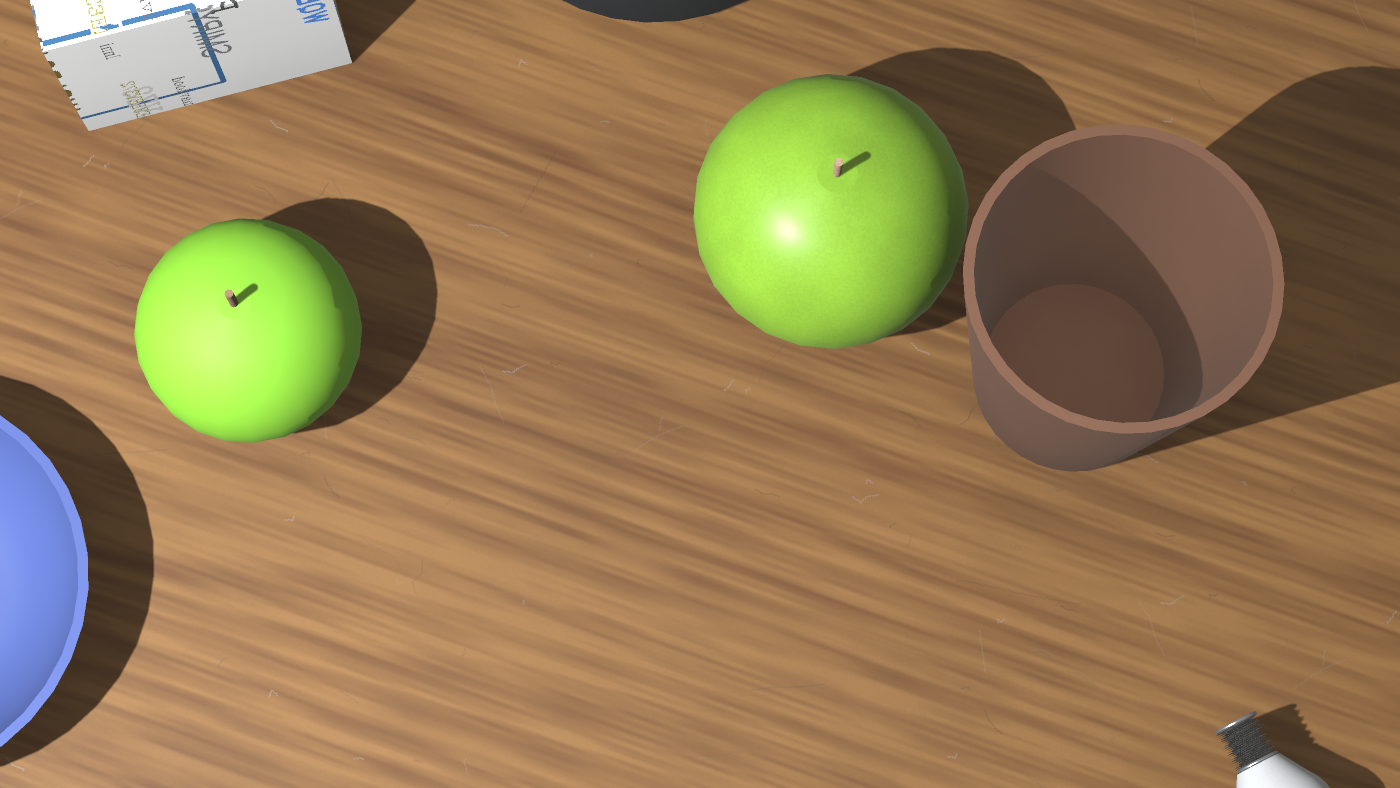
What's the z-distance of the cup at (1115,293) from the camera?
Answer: Measured from the camera, the cup at (1115,293) is 92.1 centimetres away.
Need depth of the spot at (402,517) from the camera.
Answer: From where the picture was taken, the spot at (402,517) is about 90.8 centimetres away.
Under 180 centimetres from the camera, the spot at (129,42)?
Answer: yes
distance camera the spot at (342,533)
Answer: The spot at (342,533) appears at a camera distance of 90.7 centimetres.
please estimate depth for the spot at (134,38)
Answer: In camera coordinates, the spot at (134,38) has a depth of 87.6 centimetres.
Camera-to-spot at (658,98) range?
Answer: The estimated depth of the spot at (658,98) from the camera is 94.1 centimetres.
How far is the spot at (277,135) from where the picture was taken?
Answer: The distance from the camera to the spot at (277,135) is 93.7 centimetres.
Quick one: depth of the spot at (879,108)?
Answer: The spot at (879,108) appears at a camera distance of 86.8 centimetres.
